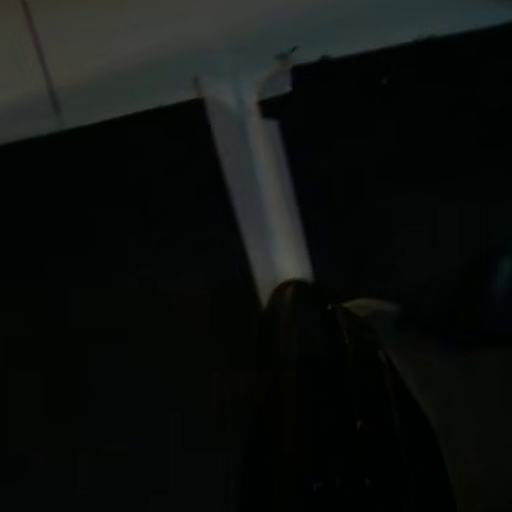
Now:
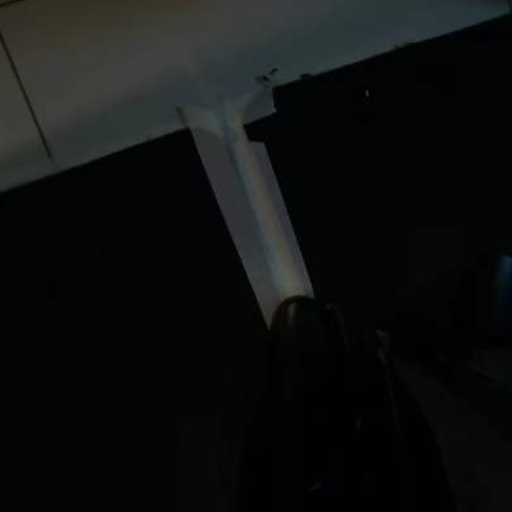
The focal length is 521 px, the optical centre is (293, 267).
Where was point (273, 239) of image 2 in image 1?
[278, 220]
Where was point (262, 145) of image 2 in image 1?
[276, 123]
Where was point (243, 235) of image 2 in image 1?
[247, 213]
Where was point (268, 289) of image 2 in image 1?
[267, 270]
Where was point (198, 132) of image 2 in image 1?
[211, 104]
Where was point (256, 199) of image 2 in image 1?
[264, 178]
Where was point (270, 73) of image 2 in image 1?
[290, 51]
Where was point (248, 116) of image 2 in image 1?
[264, 92]
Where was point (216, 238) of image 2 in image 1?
[220, 213]
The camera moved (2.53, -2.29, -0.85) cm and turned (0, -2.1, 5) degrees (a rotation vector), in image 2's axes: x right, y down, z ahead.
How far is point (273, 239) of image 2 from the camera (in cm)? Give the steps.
Same point in image 1: (278, 220)
Lens distortion: small
Corrected for the turn = (278, 220) rotated by (0, 2.1, -5) degrees = (293, 221)
Parallax in x = 293 − 273 = 20 px
Pixels from centre = 293 − 293 = 0 px
Depth = (focal length × move right − pixels from centre × move ahead) / parallax = (521 × 2.53 − 0 × (-0.85)) / 20 = (1318.13 − 0) / 20 = 1318.13 / 20 = 65.9 cm
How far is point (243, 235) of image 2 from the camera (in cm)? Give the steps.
Same point in image 1: (247, 213)
Lens distortion: small
Corrected for the turn = (247, 213) rotated by (0, 2.1, -5) degrees = (262, 217)
Parallax in x = 262 − 243 = 19 px
Pixels from centre = 262 − 293 = -31 px
Depth = (focal length × move right − pixels from centre × move ahead) / parallax = (521 × 2.53 − (-31) × (-0.85)) / 19 = (1318.13 − 26.35) / 19 = 1291.78 / 19 = 68.0 cm
